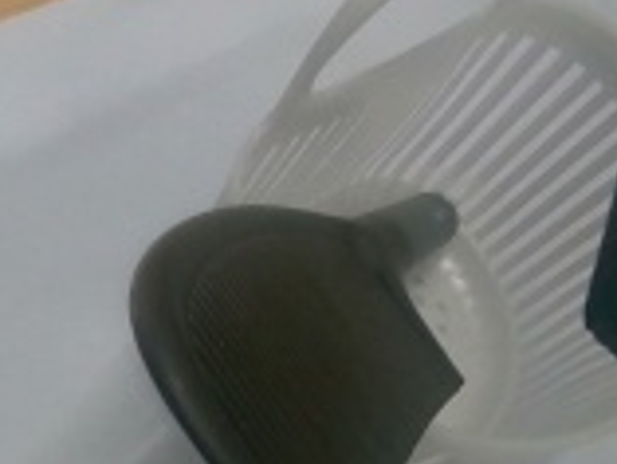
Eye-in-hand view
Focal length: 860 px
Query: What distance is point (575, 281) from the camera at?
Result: Around 27.2 cm.
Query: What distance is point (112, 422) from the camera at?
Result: Around 23.3 cm.
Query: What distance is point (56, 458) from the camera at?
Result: Around 22.1 cm.
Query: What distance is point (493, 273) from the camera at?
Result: Around 29.7 cm.
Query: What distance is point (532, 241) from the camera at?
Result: Around 28.1 cm.
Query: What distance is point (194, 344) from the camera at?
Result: Around 10.6 cm.
